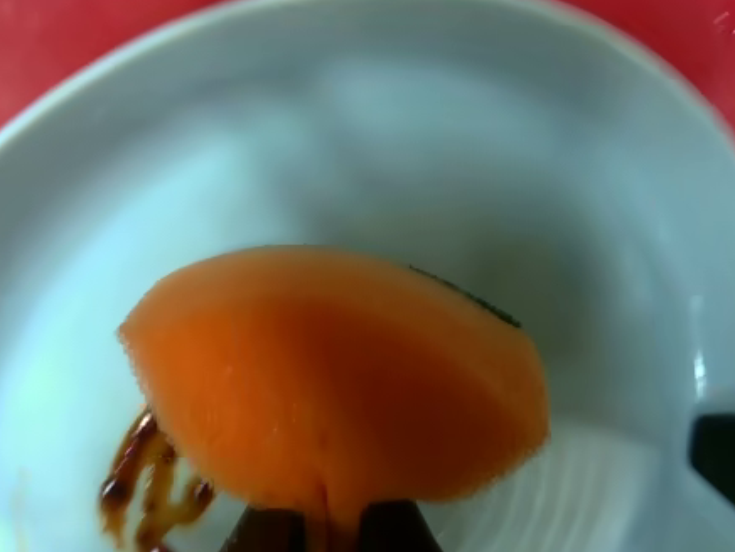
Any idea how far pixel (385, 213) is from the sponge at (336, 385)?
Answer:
3.8cm
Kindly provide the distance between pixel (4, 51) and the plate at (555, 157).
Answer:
9.7cm
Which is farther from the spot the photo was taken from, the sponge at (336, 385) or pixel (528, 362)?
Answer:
Pixel (528, 362)
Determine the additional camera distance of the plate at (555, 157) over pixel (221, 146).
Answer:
2.1cm
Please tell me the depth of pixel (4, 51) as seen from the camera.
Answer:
7.9cm
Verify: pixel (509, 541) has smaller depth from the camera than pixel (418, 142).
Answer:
No
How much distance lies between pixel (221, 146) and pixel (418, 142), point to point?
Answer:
3.5cm
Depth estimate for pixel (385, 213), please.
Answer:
10.1cm
